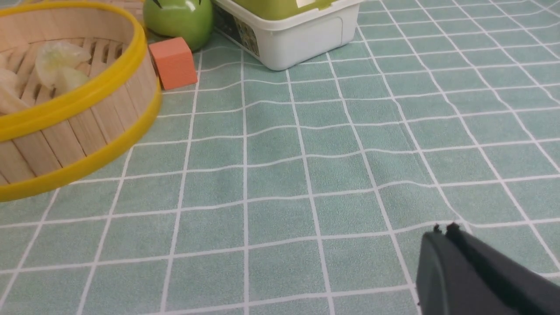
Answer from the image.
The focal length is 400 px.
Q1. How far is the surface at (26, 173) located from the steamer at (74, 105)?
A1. 6.4 cm.

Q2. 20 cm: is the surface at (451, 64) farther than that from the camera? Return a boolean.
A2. True

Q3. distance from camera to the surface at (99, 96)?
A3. 29.8 cm.

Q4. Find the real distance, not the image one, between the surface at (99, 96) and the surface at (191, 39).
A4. 15.6 cm.

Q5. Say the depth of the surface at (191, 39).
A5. 42.5 cm.

